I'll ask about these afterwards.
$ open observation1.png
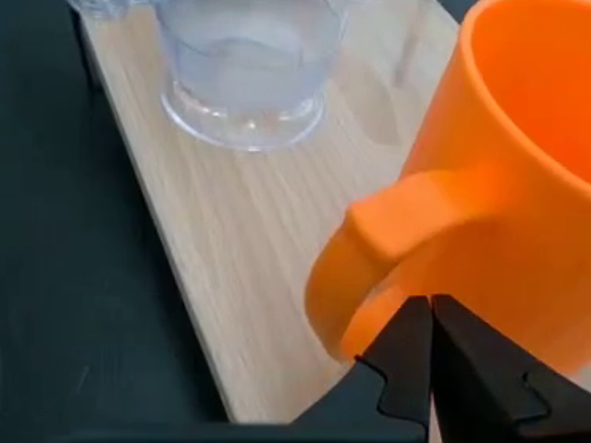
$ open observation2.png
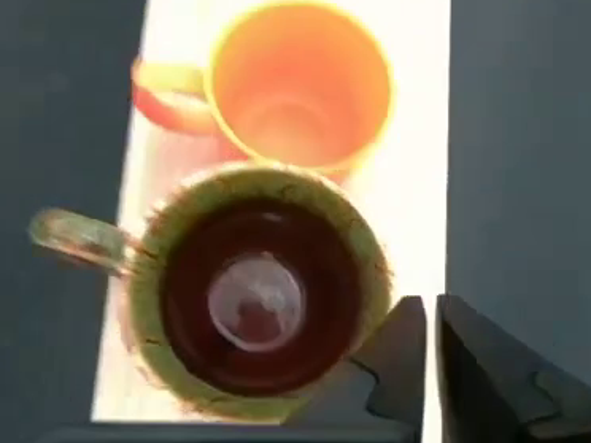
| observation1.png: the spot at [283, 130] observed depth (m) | 0.22 |
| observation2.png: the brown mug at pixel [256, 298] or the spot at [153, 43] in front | brown mug at pixel [256, 298] |
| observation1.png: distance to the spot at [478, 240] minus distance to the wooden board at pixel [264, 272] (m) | -0.07 |
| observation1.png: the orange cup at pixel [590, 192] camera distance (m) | 0.08 |
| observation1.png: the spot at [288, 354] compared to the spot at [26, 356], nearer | spot at [288, 354] |
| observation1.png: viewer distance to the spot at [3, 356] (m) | 0.19 |
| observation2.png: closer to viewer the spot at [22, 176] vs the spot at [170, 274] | spot at [170, 274] |
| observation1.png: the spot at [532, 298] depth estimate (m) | 0.10 |
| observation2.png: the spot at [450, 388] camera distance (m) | 0.09 |
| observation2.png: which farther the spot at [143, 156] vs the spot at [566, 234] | spot at [566, 234] |
